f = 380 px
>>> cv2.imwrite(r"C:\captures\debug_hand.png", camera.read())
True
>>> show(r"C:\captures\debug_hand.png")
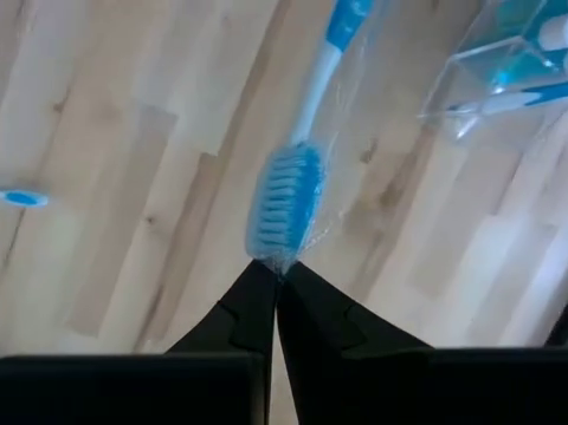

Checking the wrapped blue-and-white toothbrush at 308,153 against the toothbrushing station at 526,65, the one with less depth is the wrapped blue-and-white toothbrush.
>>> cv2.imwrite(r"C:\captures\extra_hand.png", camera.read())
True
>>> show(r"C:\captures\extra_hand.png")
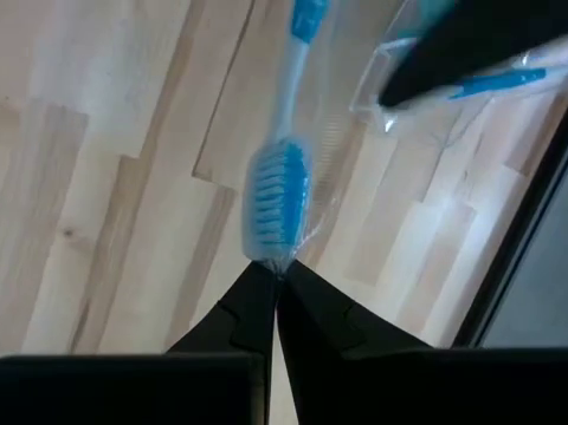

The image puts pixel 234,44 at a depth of 30.0 centimetres.
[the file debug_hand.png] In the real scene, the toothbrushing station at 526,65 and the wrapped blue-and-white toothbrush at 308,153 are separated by 28.5 centimetres, point to point.
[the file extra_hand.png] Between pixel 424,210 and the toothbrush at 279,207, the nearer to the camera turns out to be the toothbrush at 279,207.
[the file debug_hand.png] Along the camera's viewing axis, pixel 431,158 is 37.5 centimetres out.
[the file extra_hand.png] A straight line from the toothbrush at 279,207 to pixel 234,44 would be 24.6 centimetres long.
